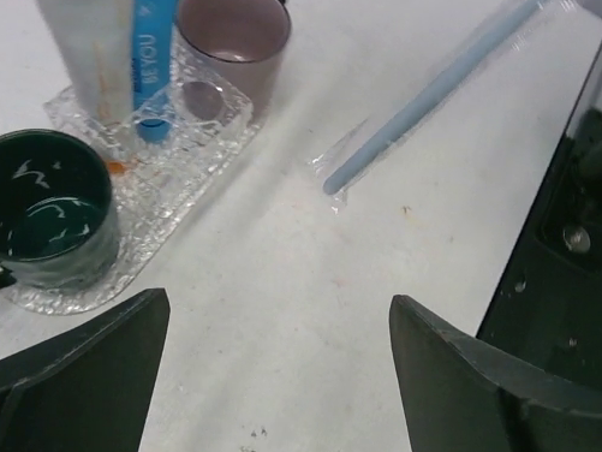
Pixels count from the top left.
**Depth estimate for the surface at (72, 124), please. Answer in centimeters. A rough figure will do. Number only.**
31

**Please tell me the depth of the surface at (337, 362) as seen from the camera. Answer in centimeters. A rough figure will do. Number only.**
37

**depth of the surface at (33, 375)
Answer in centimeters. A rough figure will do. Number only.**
8

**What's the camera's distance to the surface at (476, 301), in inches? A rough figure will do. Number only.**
16

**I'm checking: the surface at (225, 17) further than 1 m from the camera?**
no

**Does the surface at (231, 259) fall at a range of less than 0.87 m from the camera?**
yes

